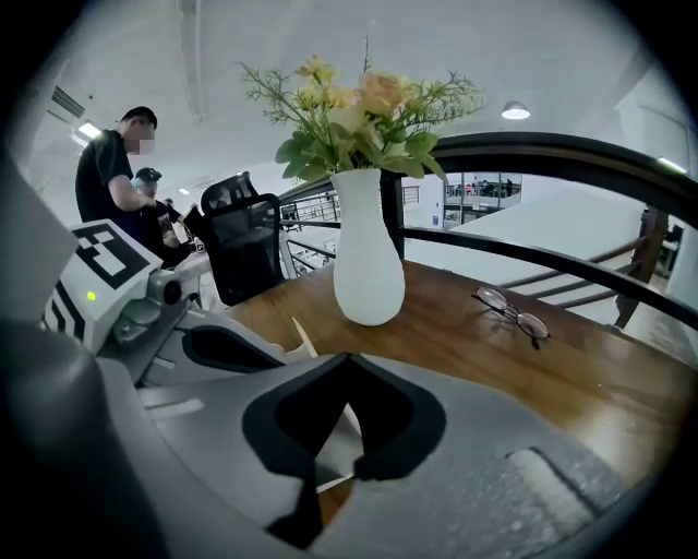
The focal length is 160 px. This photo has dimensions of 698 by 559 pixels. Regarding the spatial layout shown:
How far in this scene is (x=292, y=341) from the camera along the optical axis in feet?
0.756

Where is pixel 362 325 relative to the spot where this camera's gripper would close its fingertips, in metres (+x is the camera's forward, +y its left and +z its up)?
(0.133, -0.026, -0.023)

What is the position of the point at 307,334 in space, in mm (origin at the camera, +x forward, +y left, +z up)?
(239, 65, -91)

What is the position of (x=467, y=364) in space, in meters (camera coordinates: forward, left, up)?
(0.151, -0.134, -0.102)

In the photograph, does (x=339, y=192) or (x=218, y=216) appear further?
(x=218, y=216)

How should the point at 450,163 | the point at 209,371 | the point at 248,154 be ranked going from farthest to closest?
1. the point at 248,154
2. the point at 450,163
3. the point at 209,371

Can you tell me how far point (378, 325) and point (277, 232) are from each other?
734 millimetres

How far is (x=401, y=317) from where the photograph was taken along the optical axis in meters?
0.242

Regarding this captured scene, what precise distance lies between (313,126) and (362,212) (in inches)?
4.16

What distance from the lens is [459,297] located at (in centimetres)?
25.3

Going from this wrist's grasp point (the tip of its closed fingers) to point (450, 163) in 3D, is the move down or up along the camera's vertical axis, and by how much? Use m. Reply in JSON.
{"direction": "up", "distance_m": 0.302}

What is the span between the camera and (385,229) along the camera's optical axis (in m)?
0.192

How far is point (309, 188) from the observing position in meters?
0.786

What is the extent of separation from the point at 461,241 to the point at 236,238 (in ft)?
3.163

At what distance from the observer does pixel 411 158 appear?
153 millimetres

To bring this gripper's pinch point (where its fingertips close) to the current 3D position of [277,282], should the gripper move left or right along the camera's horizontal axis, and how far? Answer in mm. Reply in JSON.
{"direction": "left", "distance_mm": 374}

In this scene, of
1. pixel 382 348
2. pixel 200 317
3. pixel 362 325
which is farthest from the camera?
pixel 362 325

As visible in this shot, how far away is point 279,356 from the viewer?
123mm

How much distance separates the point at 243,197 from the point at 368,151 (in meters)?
0.848

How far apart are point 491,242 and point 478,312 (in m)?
0.204

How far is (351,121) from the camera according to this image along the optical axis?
107 mm

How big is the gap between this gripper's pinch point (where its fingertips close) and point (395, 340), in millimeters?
125

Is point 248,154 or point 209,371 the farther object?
point 248,154

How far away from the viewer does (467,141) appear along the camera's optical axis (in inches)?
9.35

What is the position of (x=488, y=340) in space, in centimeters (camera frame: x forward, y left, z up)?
(16.9, -18.0, -8.5)

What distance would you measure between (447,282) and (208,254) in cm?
107.8

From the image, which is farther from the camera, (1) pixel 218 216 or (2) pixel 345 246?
(1) pixel 218 216
